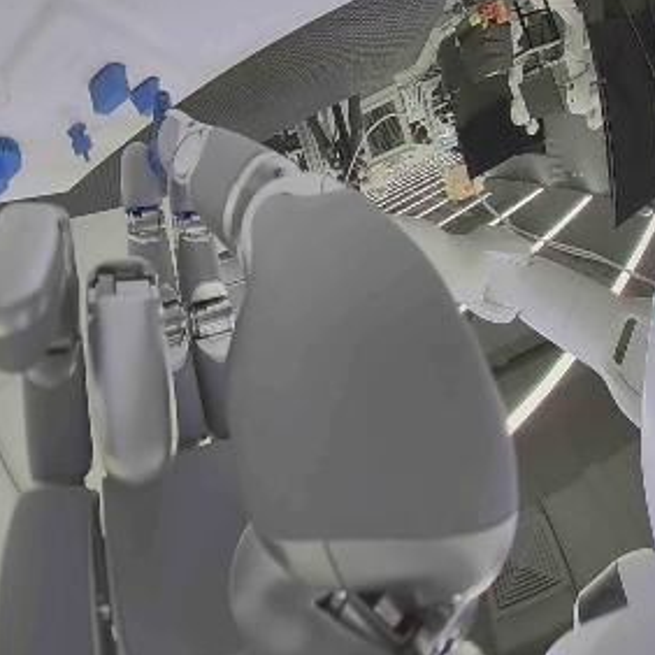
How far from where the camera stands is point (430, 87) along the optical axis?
236.6 cm

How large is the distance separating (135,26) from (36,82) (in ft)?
0.200

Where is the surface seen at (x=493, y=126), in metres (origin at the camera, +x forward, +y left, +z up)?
(2.194, -1.424, 1.221)

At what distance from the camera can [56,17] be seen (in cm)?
6.8

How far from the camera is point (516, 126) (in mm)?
2173

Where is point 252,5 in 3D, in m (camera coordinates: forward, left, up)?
(0.138, 0.038, 0.149)

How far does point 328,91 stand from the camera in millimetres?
422

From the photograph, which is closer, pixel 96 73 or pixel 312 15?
pixel 96 73

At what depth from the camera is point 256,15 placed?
0.149 metres

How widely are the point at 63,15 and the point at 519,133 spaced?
2.982m

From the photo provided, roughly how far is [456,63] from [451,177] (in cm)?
165.5

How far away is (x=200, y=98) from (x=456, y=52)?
1817mm

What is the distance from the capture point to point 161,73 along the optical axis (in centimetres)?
15.7

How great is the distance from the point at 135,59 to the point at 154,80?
1.09 inches

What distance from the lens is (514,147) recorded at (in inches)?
88.66

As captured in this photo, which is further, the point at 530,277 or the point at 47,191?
the point at 530,277

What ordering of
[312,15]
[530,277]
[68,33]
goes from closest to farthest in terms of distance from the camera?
[68,33], [312,15], [530,277]

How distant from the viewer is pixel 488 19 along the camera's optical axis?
124.9 cm

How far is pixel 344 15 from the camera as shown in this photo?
20.9 cm

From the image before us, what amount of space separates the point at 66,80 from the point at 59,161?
0.117 meters

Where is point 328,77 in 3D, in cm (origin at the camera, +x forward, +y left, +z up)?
(35.6, -1.1, 25.8)

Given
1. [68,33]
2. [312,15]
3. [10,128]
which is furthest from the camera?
[312,15]

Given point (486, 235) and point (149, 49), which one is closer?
point (149, 49)
